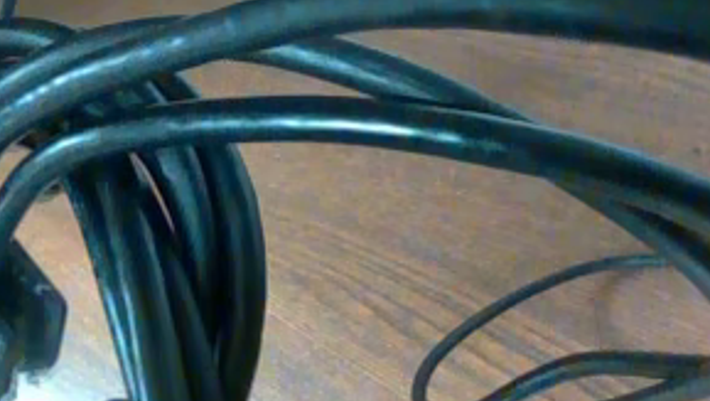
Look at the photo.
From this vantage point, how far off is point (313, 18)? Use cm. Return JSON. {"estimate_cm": 7.4}
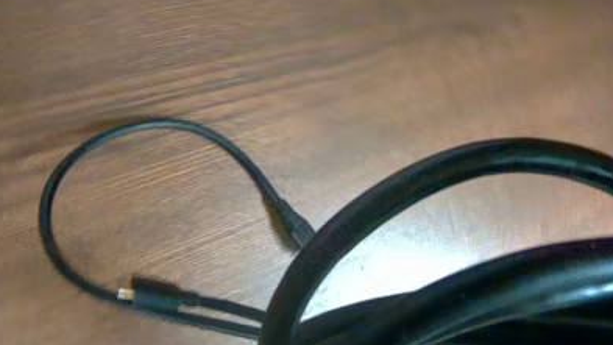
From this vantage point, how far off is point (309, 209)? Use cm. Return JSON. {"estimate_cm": 34.2}
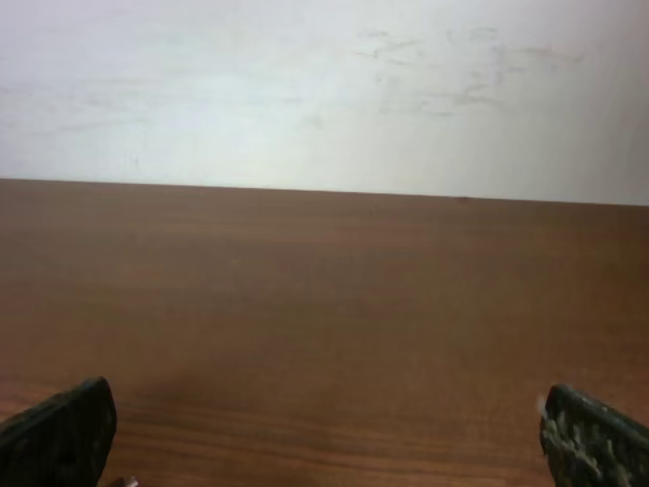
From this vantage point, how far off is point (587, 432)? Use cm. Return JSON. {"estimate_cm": 7.8}
